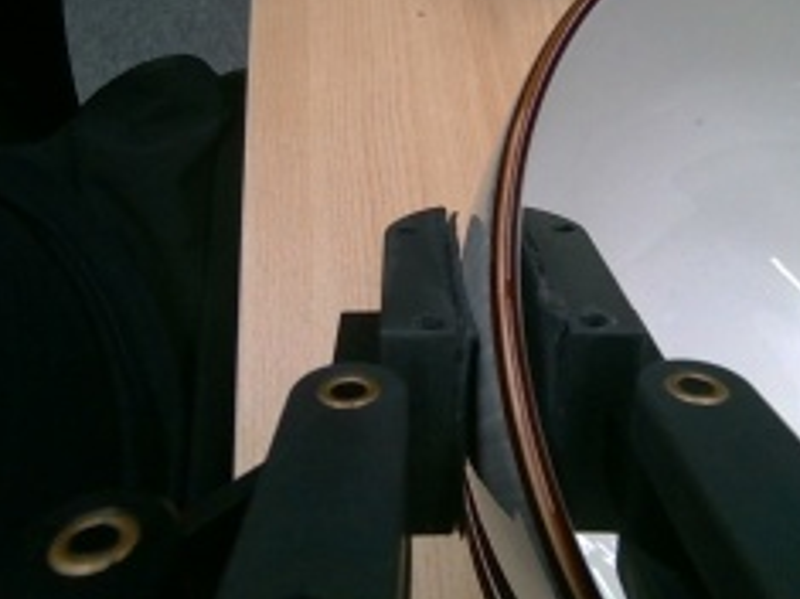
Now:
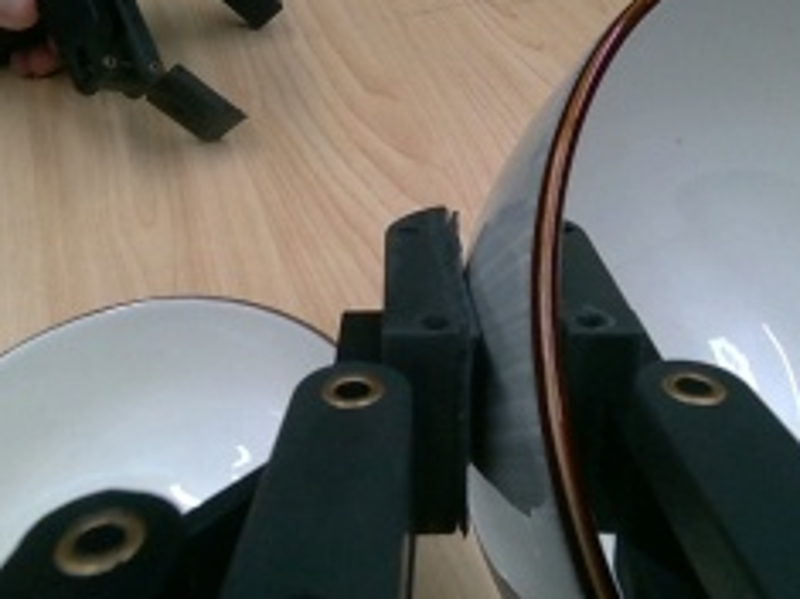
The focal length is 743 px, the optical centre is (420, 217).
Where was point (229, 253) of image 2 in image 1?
hidden
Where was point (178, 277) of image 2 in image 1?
hidden
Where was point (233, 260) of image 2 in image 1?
hidden
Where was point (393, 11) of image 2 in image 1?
out of view
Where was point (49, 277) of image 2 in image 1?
[486, 101]
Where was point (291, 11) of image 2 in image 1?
out of view
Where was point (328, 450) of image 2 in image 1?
on the gripper
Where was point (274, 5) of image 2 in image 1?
out of view
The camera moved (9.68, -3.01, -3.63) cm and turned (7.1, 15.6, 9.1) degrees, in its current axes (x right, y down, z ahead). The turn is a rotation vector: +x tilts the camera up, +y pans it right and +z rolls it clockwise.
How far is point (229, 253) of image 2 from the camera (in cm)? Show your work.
Same point in image 1: hidden, so can't triangulate
Estimated depth ≈ 31.0 cm
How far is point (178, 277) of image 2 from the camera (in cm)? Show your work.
Same point in image 1: hidden, so can't triangulate
Estimated depth ≈ 30.0 cm
